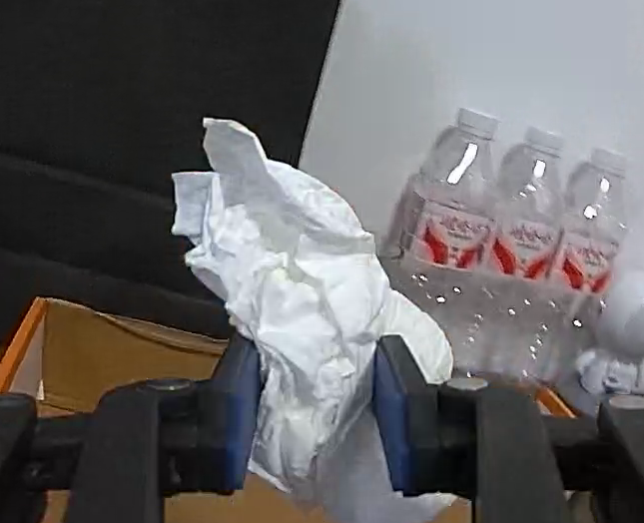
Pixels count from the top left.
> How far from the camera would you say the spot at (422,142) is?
610 mm
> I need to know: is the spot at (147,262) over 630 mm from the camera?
no
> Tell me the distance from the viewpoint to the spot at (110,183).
473 mm
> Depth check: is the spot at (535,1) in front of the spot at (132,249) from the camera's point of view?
no
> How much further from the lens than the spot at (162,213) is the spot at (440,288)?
116 mm
